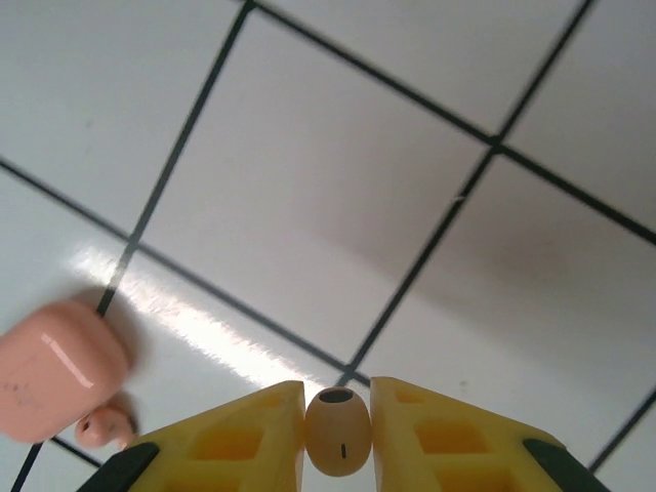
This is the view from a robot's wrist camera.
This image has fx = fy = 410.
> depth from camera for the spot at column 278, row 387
about 0.083 meters
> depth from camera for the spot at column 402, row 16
about 0.136 meters
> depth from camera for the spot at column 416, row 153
about 0.143 meters
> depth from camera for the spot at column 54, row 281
about 0.167 meters
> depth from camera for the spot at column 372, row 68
about 0.140 meters
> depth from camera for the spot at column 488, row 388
about 0.155 meters
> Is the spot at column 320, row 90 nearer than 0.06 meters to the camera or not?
no
